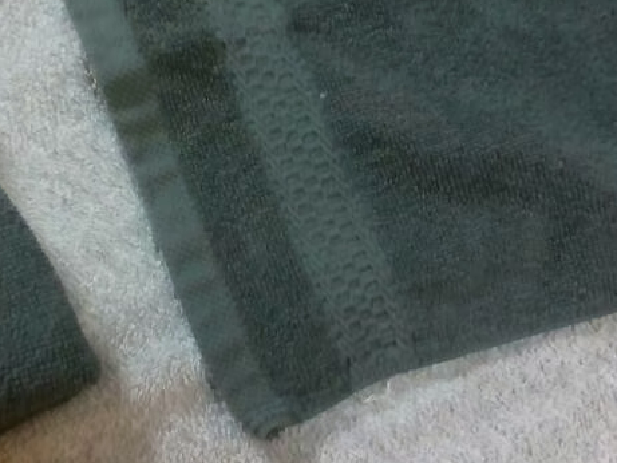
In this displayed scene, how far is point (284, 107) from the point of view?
0.952ft

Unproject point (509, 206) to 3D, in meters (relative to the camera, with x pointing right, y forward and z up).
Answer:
(0.074, 0.304, 0.009)

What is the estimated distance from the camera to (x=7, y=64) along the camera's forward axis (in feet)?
0.916

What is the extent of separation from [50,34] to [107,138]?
0.042 metres

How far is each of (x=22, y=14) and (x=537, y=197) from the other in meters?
0.194

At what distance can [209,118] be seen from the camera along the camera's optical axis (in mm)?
284

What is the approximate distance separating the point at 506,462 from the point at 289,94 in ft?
0.491

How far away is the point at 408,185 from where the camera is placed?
0.295 meters

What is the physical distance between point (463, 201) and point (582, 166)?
0.049 meters

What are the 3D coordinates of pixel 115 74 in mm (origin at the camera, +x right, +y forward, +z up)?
(-65, 280, 53)

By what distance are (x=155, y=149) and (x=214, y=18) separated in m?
0.052

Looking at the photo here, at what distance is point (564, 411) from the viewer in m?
0.292

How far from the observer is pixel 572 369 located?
0.296 metres

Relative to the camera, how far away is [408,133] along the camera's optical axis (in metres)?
0.298

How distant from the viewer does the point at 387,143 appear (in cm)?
29.6

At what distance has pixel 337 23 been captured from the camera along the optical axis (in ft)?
0.995

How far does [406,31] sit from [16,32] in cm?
13.9

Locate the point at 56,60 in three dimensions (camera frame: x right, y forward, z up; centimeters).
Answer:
(-8.6, 28.3, 5.8)
